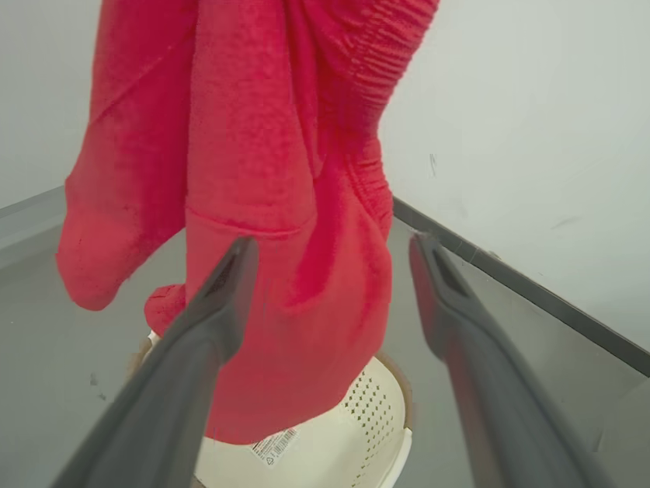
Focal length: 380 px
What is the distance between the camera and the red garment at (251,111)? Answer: 12.7 cm
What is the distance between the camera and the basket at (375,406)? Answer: 43.5 cm
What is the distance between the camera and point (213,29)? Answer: 12.1 cm
